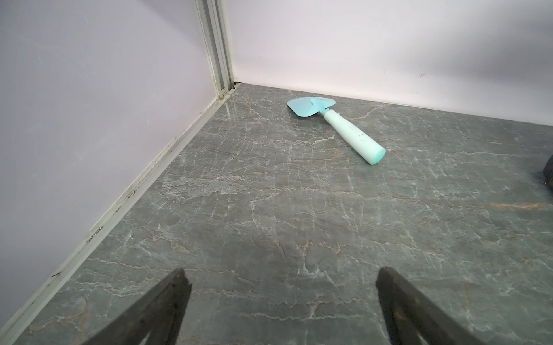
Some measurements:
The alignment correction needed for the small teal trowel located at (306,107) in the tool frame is 4.5 centimeters to the right and 3.0 centimeters up.
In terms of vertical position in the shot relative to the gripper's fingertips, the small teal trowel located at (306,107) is further up.
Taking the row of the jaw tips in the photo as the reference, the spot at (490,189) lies above it.
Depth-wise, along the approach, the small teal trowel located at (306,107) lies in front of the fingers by 26.5 centimeters.
